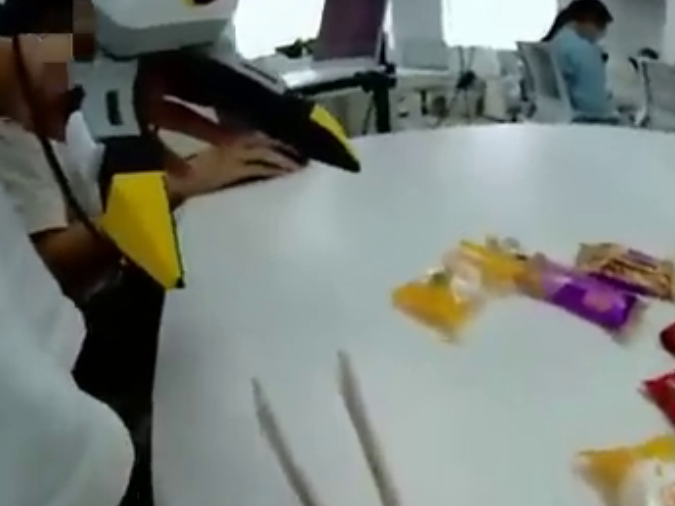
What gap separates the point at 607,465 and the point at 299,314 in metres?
0.20

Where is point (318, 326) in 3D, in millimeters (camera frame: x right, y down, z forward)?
(-11, 44, 248)

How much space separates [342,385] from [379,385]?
0.02m

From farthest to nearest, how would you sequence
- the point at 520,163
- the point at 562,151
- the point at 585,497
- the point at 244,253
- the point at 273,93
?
the point at 562,151, the point at 520,163, the point at 244,253, the point at 273,93, the point at 585,497

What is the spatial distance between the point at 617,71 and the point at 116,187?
361.7cm

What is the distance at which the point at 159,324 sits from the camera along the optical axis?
0.29m

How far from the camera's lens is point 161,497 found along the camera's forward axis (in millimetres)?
156

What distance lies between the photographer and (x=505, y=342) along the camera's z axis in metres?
0.21

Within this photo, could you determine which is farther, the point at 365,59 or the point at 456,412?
the point at 365,59

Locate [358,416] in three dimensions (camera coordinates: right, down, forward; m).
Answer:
(0.008, 0.075, 0.182)

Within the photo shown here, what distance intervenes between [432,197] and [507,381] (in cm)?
25.4

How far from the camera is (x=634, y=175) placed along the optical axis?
0.46m

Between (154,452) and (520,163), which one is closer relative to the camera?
(154,452)

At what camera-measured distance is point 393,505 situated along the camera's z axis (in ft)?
0.45

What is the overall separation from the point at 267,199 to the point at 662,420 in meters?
0.42

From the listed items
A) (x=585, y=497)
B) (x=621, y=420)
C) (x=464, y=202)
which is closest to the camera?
(x=585, y=497)

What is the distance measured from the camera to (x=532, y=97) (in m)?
2.02

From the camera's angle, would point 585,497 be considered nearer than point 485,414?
Yes

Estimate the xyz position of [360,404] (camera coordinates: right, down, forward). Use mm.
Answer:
(10, 72, 188)

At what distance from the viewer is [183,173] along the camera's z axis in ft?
0.85

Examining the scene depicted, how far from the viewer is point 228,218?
437mm

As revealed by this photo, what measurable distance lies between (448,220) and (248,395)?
0.23m

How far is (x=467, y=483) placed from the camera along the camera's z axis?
0.461ft
